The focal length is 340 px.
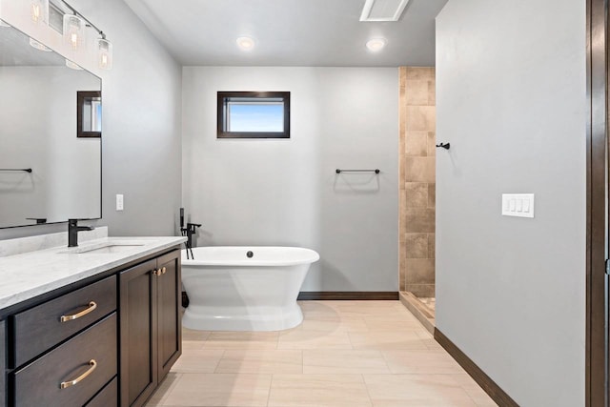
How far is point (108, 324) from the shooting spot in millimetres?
1344

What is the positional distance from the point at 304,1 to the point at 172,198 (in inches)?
86.4

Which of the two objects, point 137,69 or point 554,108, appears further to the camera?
point 137,69

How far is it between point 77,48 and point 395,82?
298 centimetres

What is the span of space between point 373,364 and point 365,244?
1.62m

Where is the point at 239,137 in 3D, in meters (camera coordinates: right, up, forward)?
(-0.73, 0.73, 3.80)

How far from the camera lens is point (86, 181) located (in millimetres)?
2051

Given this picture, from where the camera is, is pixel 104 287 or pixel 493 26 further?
pixel 493 26

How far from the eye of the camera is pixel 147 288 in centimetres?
169

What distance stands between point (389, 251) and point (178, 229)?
231 cm

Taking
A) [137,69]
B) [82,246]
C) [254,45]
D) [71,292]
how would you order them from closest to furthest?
1. [71,292]
2. [82,246]
3. [137,69]
4. [254,45]

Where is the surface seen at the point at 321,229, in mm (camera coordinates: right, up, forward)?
(185, -286, 3793)

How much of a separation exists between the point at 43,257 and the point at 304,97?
293 cm

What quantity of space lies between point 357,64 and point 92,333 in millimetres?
3432

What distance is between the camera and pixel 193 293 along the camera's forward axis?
2.96 m

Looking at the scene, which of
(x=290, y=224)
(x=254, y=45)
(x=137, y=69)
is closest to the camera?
(x=137, y=69)

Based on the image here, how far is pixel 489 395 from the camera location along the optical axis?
194 cm

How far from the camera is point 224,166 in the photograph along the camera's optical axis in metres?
3.80

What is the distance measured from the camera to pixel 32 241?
1.66 metres

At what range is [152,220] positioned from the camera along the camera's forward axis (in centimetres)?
302

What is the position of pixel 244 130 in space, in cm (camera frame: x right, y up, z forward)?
(-68, 83, 385)

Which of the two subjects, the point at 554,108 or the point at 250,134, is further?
the point at 250,134

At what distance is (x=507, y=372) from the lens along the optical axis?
1785 mm
